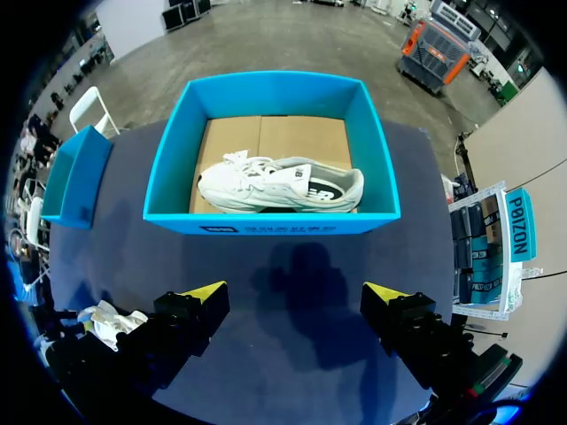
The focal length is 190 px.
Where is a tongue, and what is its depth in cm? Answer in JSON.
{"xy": [296, 176], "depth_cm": 26.4}
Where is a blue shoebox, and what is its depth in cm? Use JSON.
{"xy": [262, 93], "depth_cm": 33.5}
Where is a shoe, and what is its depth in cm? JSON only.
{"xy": [241, 185], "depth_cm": 27.9}
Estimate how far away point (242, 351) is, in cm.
29.5
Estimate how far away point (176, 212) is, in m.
0.297
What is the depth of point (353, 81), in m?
0.297
